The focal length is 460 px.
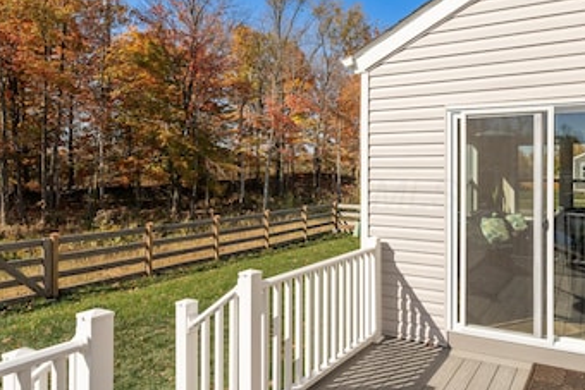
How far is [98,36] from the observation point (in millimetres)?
12266

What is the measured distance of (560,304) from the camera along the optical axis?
10.6 ft

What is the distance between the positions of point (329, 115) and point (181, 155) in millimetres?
5824

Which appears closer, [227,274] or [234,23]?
[227,274]

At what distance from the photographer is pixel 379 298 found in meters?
3.98

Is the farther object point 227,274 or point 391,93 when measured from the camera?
point 227,274

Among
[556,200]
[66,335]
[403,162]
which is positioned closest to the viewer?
[556,200]

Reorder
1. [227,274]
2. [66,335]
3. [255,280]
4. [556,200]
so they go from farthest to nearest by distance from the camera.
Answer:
[227,274] > [66,335] > [556,200] > [255,280]

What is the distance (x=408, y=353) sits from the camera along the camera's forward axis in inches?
144

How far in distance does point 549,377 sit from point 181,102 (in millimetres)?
12553

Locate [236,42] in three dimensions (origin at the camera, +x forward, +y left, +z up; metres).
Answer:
(15.50, 1.76, 5.11)

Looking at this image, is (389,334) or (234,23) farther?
(234,23)

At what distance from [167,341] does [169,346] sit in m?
0.15

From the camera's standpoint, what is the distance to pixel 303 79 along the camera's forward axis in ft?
54.7

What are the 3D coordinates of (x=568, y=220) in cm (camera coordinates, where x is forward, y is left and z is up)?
(319, -208, -19)

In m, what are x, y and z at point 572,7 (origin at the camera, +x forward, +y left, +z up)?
(3.11, -2.06, 1.38)

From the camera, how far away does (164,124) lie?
1358 cm

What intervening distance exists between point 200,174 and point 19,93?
16.4ft

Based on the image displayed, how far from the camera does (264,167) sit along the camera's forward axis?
56.7 ft

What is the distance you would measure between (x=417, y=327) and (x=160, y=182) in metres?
12.2

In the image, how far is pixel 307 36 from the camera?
55.2 feet

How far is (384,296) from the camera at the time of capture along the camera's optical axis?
4.03m

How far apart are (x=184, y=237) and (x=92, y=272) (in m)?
1.63
